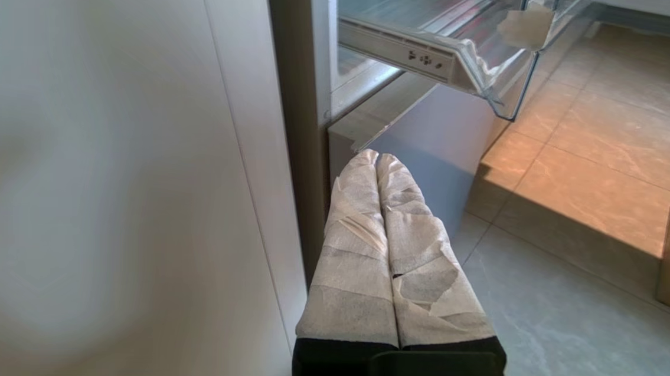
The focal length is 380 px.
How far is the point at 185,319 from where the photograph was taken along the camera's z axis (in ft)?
1.558

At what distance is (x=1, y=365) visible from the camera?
31.1 centimetres

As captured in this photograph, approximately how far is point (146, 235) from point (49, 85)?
0.532 feet

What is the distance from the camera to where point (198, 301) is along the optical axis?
1.573 feet

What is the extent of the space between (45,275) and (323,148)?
0.318 metres

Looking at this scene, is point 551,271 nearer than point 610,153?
Yes

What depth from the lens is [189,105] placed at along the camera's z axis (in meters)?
0.338

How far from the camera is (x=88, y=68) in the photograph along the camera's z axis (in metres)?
0.260

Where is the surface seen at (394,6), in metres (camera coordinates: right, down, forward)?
(0.090, -0.278, 0.586)

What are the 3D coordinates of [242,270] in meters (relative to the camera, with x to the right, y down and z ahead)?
(-0.126, 0.112, 0.528)

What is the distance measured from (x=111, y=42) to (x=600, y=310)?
1.374 m

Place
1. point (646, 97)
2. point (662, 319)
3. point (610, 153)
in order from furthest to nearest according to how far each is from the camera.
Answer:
point (646, 97) > point (610, 153) > point (662, 319)

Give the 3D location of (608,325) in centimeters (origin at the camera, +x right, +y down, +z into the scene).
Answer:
(79.6, 40.2, 111.2)

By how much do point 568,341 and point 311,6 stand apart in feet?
3.794

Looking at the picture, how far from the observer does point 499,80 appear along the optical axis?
43.3 centimetres

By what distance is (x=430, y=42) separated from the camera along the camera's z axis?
16.06 inches

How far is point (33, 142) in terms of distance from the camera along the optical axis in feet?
0.836

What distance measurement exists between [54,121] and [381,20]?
33.6 cm

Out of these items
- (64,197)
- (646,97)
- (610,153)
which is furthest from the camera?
(646,97)

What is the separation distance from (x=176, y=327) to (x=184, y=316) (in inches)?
0.63

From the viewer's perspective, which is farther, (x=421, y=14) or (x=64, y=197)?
(x=421, y=14)

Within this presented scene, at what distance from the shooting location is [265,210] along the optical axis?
1.652ft
